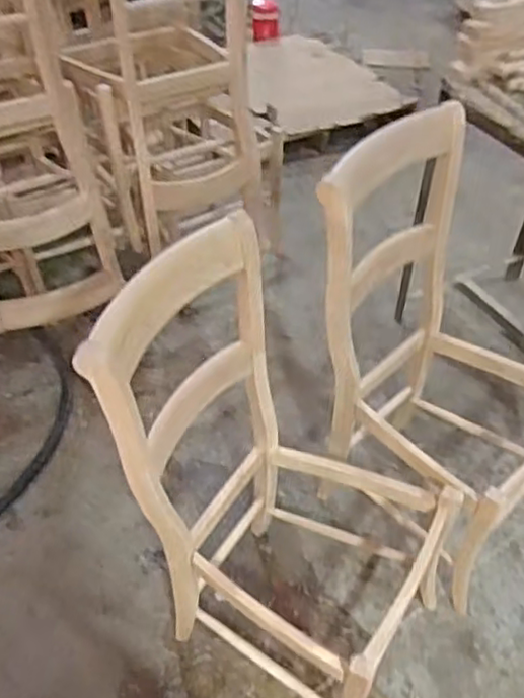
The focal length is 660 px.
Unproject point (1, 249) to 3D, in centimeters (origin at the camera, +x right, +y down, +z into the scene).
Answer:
(-80.9, -28.7, 216.6)

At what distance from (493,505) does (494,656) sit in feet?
1.54

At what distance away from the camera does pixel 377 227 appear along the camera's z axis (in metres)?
2.53

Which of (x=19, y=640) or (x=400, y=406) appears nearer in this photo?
(x=19, y=640)

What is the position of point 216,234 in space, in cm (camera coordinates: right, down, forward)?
(-7.2, -17.1, 111.7)

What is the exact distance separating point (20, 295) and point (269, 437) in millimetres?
1203

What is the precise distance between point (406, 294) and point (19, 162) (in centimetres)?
140.9

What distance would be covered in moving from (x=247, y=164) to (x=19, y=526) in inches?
50.02

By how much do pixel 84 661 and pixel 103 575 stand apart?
225 mm

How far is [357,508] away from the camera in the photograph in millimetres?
1782

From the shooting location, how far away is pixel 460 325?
246.0 centimetres

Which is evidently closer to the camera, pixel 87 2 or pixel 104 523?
pixel 104 523

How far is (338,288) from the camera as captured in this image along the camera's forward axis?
136.2 centimetres

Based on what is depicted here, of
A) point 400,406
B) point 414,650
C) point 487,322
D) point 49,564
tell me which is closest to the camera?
point 414,650

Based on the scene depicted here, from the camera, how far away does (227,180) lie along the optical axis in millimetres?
2307

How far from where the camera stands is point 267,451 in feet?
4.77

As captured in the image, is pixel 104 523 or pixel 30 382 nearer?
pixel 104 523

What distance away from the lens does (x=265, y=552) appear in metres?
1.72

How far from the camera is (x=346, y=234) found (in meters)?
1.26

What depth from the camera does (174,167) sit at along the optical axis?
2.30 metres

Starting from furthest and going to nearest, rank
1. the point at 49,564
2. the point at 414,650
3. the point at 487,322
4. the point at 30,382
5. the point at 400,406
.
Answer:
1. the point at 487,322
2. the point at 30,382
3. the point at 400,406
4. the point at 49,564
5. the point at 414,650

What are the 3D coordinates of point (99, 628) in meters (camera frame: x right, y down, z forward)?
(-0.399, 0.684, 1.508)

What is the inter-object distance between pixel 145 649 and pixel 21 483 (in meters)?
0.69
